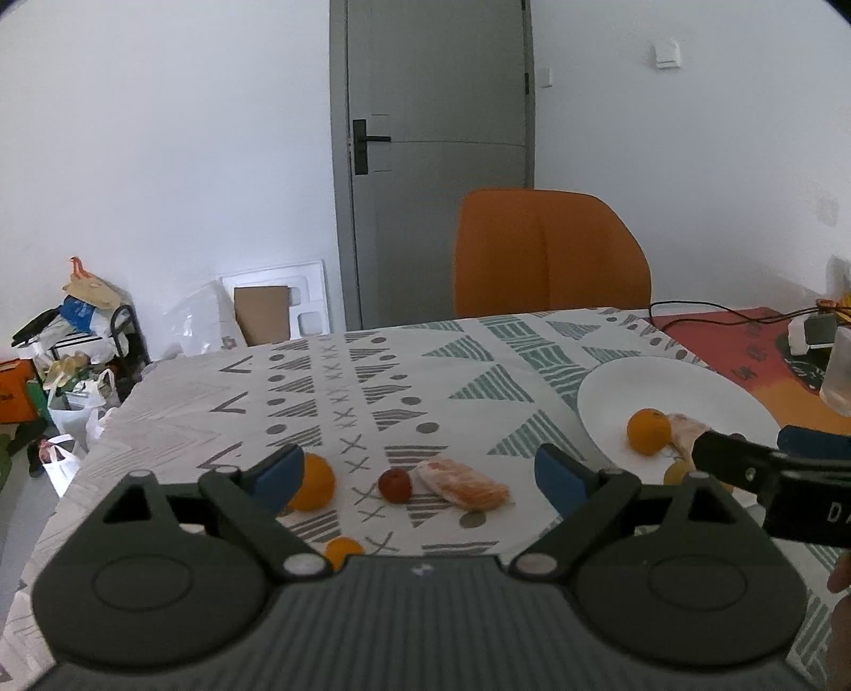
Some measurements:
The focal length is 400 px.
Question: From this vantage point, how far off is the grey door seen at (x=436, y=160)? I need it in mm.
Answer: 1514 mm

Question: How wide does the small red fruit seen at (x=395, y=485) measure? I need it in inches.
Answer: 1 in

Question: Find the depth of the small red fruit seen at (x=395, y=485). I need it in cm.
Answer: 26 cm

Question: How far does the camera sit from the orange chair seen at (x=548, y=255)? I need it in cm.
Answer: 80 cm

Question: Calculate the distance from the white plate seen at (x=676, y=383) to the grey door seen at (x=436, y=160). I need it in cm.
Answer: 146 cm

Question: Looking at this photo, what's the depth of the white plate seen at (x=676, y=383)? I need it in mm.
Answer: 333 mm

